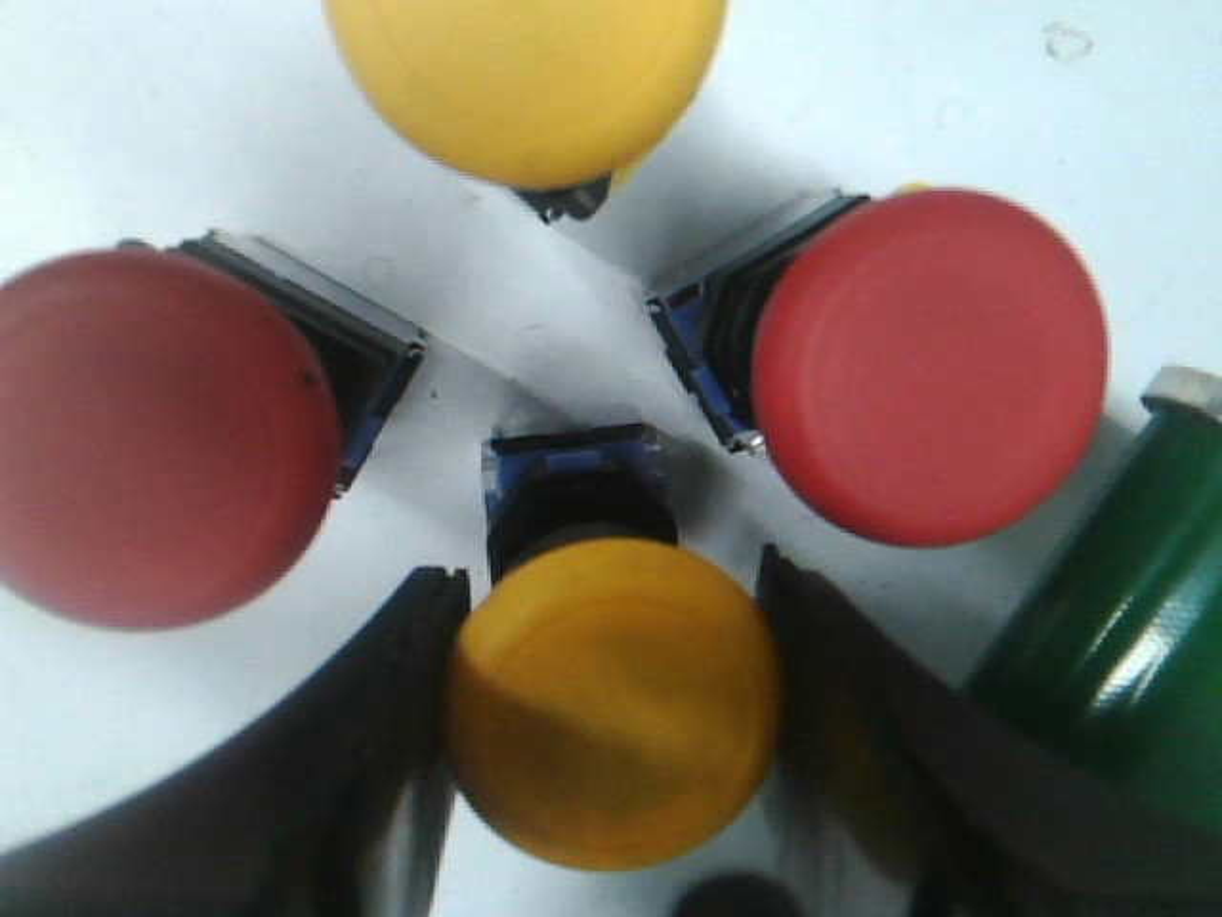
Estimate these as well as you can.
How much distance lies between the yellow button at (615, 702) and the red button at (155, 434), point to point?
Somewhere around 5.4 centimetres.
Give me the width of the yellow button at (615, 702), please.
I'd put it at 3.7 centimetres.
